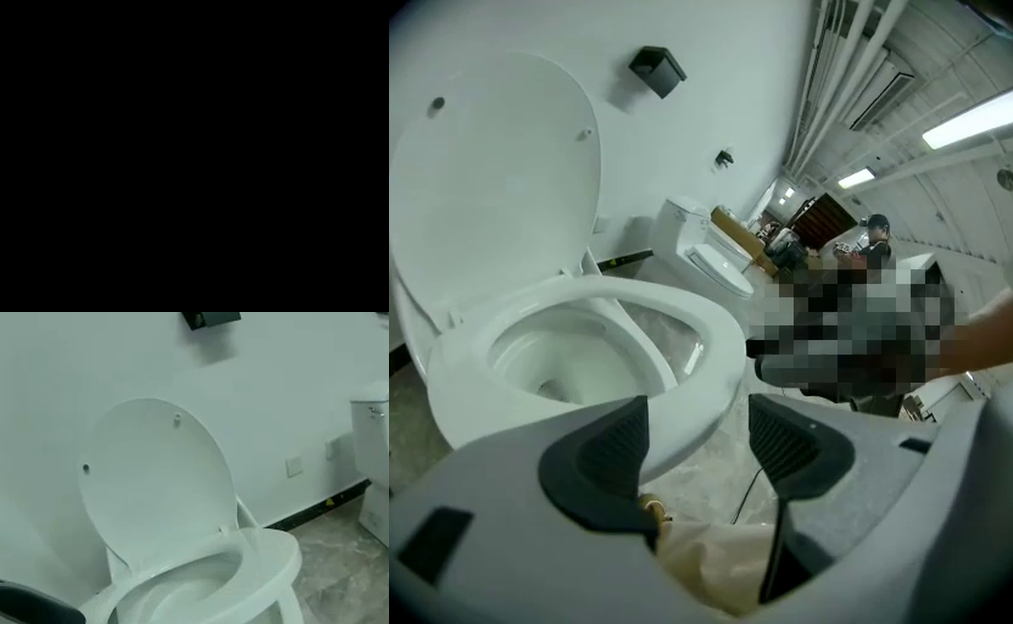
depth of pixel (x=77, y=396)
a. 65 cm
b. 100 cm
a
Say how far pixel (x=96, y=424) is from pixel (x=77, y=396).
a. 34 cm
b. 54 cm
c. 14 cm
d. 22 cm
a
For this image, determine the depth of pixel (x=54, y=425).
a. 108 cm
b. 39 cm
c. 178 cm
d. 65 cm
d
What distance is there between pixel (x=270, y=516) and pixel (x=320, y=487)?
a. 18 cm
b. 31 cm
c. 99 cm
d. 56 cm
b
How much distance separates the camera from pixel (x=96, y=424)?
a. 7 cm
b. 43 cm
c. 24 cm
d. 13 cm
b
